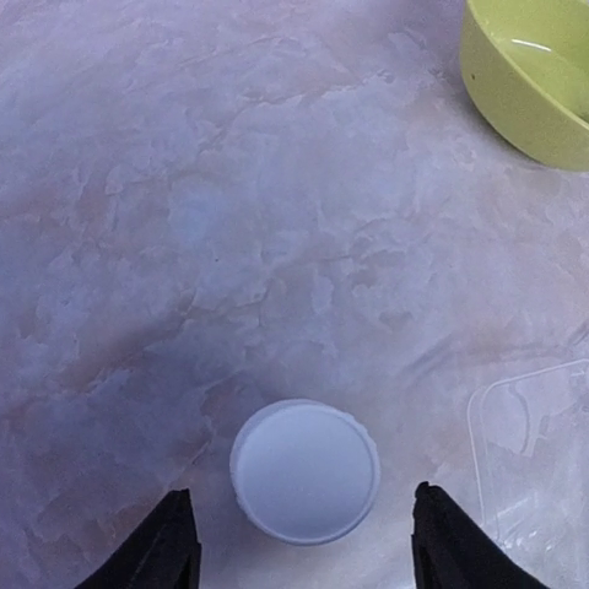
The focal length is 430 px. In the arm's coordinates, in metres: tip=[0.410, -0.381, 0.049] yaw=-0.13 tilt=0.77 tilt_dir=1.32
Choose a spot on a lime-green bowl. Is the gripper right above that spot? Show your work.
Lime-green bowl: at (556, 76)
Where the gripper would land: (304, 509)
Error right in the picture ≈ 0.142 m
Error up in the picture ≈ 0.184 m
Picture right, in the arm's axes = (cos(yaw), sin(yaw)) = (cos(-0.13), sin(-0.13)) = (0.992, -0.130)
Picture up, in the arm's axes = (-sin(yaw), cos(yaw)) = (0.130, 0.992)
Move = error right × picture right + error up × picture up = 0.142 × (0.992, -0.130) + 0.184 × (0.130, 0.992) = (0.165, 0.164) m
Target = tip + move = (0.410, -0.381) + (0.165, 0.164) = (0.575, -0.217) m
Distance to move = √(0.165² + 0.164²) = 0.233 m
Lined up (within 0.02 m)? 0.233 ≥ 0.02, so no
